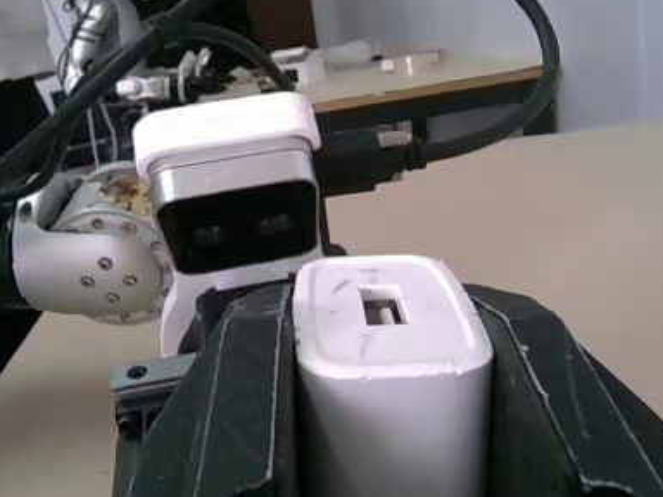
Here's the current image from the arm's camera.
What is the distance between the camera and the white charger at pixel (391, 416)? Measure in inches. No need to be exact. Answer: roughly 3in
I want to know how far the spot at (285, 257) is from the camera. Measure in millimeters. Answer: roughly 204mm
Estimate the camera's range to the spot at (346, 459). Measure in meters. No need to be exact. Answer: roughly 0.07m
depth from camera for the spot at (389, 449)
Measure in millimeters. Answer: roughly 74mm
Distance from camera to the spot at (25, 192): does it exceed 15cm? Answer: yep
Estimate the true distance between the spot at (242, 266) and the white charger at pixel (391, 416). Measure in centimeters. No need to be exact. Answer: roughly 13cm
